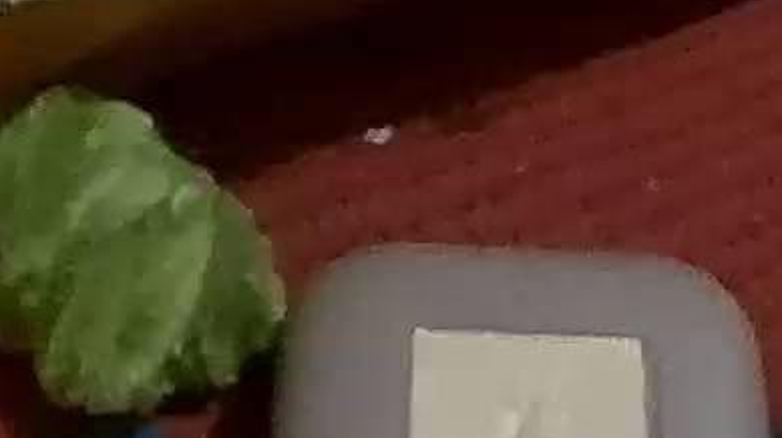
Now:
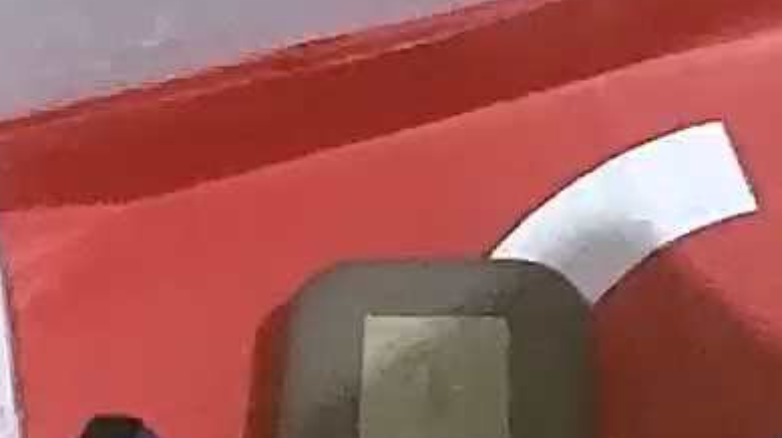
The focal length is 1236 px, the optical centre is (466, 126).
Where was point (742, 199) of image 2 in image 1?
out of view
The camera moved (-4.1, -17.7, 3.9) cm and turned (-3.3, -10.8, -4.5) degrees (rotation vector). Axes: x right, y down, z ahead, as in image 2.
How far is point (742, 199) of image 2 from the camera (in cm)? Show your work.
In image 1: out of view, so can't triangulate
Depth by eye ≈ 22.3 cm
